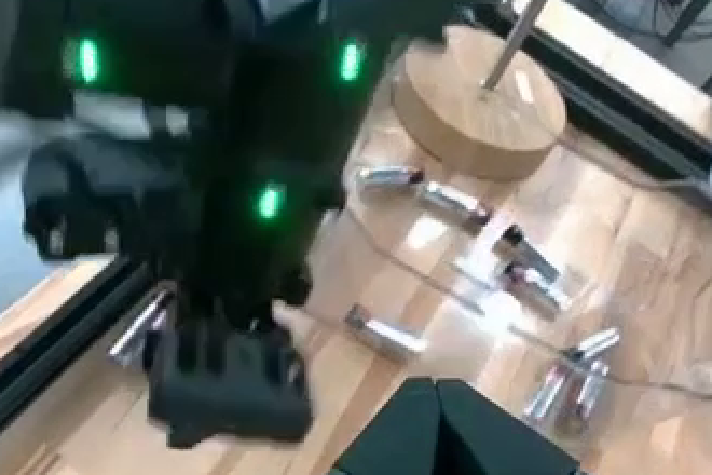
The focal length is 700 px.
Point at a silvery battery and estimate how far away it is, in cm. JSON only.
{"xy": [385, 337], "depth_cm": 42.3}
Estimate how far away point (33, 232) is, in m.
0.250
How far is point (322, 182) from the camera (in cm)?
26.3
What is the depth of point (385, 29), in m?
0.210
